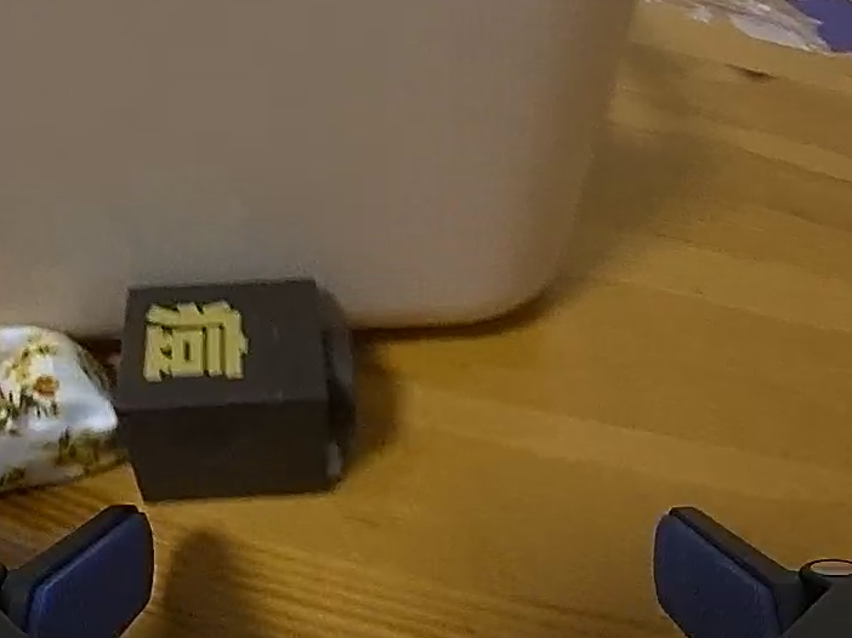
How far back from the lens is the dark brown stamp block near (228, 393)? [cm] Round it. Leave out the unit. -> 16
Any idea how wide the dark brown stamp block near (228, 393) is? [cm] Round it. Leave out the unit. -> 5
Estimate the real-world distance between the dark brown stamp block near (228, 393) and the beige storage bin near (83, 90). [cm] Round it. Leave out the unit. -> 6
